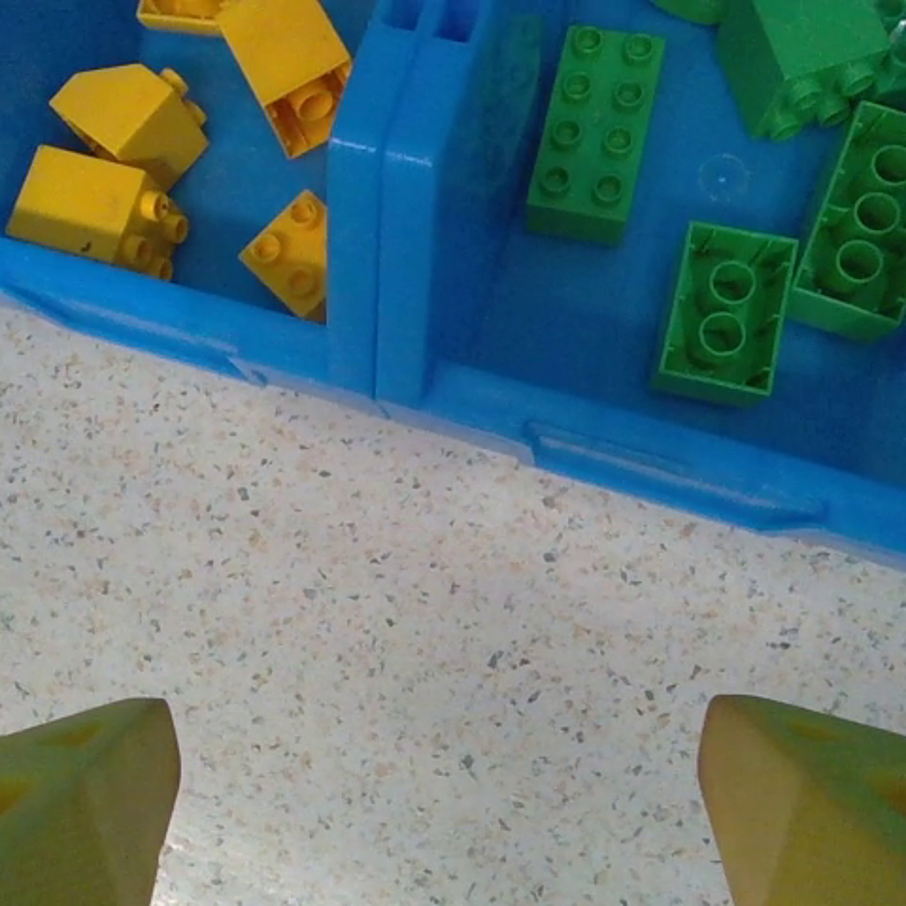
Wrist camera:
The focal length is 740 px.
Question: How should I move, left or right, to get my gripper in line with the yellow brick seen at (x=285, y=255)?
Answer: Left.

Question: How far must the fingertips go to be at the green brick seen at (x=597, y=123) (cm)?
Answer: ~20.3 cm.

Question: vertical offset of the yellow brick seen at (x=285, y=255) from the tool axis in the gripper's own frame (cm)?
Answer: Up by 2.7 cm.

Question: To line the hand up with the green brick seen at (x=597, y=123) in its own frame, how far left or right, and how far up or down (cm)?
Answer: Right by 5.2 cm, then up by 6.5 cm.

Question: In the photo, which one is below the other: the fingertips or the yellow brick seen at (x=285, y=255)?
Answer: The fingertips.

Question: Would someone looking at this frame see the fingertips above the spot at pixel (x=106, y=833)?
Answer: Yes.

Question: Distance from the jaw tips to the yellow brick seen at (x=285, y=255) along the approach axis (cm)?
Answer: ~17.2 cm.

